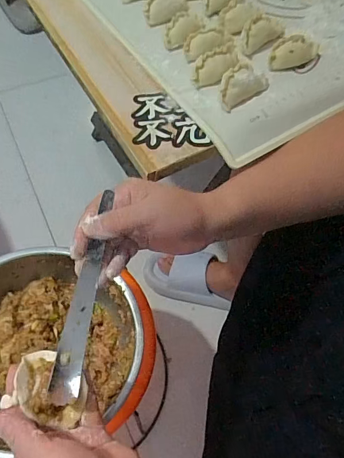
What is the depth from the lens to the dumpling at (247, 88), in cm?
37.4
